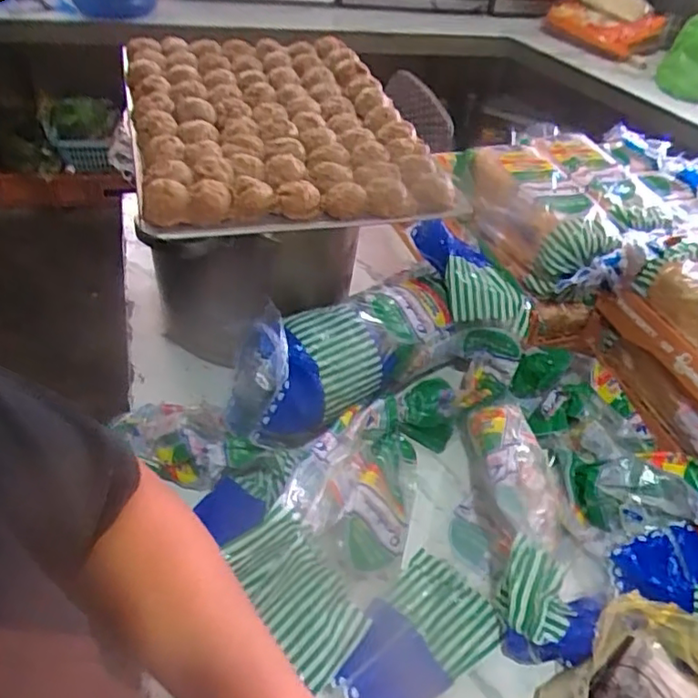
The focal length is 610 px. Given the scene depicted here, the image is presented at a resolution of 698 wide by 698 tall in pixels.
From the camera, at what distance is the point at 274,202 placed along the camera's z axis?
0.587 meters

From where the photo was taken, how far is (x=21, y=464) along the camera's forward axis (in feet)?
0.972

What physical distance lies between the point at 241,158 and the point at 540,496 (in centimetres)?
46.6

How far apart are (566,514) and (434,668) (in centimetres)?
24.1

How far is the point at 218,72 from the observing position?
2.660ft

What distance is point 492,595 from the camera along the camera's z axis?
647 millimetres

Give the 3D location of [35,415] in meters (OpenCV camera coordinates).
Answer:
(-0.165, 0.035, 0.319)

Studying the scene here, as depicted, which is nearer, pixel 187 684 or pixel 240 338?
pixel 187 684

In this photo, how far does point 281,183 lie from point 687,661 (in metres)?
0.591

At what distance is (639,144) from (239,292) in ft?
3.393

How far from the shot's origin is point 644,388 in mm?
755

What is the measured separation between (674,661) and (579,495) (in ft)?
0.629

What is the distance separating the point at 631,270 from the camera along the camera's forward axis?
2.454ft

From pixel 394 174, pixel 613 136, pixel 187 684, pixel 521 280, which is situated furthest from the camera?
pixel 613 136

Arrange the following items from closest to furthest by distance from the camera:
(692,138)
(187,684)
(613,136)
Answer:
(187,684) < (613,136) < (692,138)

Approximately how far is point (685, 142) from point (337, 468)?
175.8cm

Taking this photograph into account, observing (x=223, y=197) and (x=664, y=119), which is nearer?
(x=223, y=197)

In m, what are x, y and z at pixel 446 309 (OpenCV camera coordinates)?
(0.127, -0.052, 0.796)

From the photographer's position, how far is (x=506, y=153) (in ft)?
3.094

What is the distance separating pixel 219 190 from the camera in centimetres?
58.2

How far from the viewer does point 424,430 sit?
2.542ft

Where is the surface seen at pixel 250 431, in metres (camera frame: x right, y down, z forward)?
(-0.111, 0.093, 0.685)

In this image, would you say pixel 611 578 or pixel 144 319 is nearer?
pixel 611 578
